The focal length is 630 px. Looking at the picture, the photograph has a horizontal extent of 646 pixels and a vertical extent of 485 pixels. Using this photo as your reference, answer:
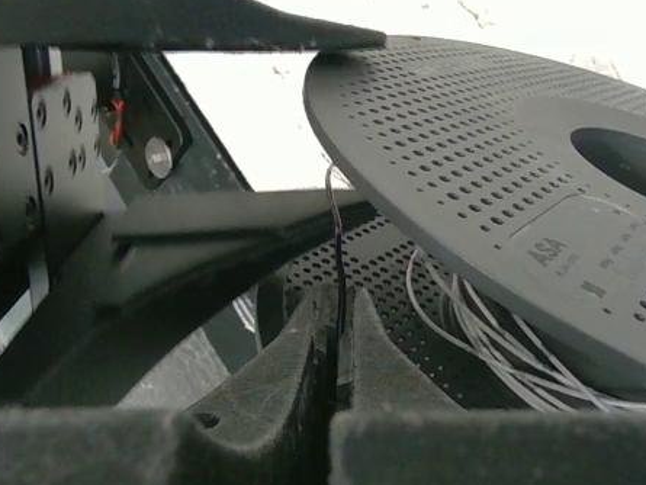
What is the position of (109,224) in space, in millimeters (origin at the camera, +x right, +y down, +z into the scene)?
(-55, -5, 166)

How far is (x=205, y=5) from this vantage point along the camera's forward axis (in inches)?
4.86

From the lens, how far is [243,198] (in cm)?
18.2

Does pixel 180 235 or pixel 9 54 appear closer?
pixel 9 54

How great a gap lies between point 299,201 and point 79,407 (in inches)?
3.19

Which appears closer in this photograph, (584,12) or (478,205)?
(478,205)

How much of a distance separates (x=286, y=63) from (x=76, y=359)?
11.45 inches

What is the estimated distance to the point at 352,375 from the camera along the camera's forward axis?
0.090 m

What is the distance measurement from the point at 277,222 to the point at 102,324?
0.176ft

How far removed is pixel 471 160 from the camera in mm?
127

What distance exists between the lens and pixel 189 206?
0.174 meters

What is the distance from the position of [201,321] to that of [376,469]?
119 millimetres

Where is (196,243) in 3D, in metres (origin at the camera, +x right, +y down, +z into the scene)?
(-0.029, 0.000, 0.150)

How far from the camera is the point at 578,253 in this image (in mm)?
105

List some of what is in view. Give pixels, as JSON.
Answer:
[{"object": "thin black cable", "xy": [341, 288]}]

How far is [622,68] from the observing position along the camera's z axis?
0.253 m

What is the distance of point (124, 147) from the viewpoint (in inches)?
19.80

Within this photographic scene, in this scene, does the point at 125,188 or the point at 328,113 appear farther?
the point at 125,188
